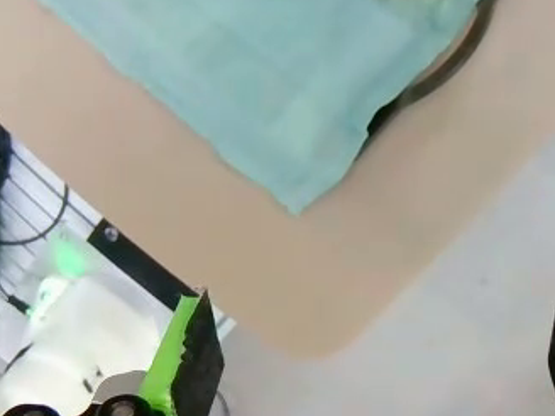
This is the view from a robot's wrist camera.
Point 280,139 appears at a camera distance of 48 centimetres.
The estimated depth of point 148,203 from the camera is 54 centimetres.
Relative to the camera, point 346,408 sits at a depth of 163 centimetres.
